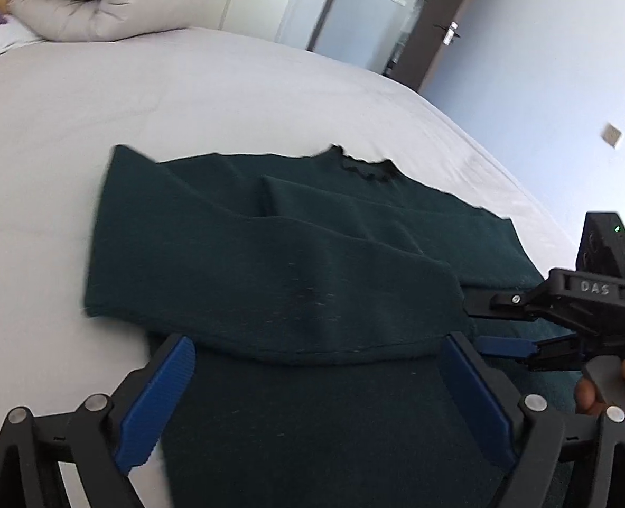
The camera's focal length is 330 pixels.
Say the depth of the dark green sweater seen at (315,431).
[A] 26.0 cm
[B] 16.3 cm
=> [B]
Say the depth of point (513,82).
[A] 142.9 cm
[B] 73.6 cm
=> [A]
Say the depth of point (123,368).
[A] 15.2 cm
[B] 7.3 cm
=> [A]
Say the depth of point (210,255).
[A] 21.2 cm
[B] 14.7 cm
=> [A]
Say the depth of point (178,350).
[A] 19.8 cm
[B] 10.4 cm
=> [B]
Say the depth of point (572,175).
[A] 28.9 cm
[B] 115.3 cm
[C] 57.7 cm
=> [B]
